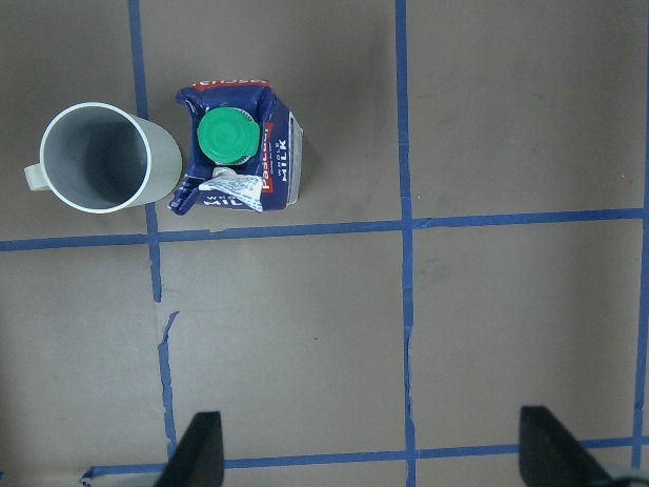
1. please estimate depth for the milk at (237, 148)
27.1 centimeters
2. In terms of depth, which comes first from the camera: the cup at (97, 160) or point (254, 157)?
point (254, 157)
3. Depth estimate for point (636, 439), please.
50.2 centimeters
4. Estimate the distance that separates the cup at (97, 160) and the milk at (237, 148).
24.0 centimeters
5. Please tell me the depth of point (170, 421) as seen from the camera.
50.0 centimeters
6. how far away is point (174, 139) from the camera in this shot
45.5 centimeters
